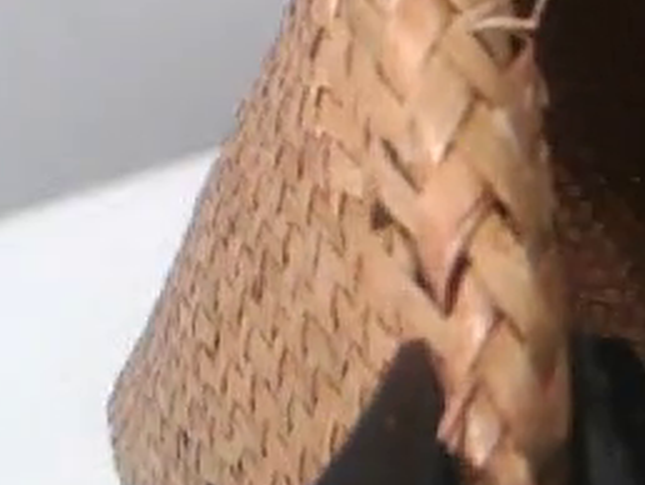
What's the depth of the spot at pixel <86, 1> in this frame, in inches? 30.2 in
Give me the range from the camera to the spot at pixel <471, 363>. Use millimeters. 93 mm
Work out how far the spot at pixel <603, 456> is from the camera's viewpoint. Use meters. 0.094 m
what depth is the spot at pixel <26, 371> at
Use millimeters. 602 mm
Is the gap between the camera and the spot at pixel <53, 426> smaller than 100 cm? yep
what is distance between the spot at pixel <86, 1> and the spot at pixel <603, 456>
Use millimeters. 712 mm
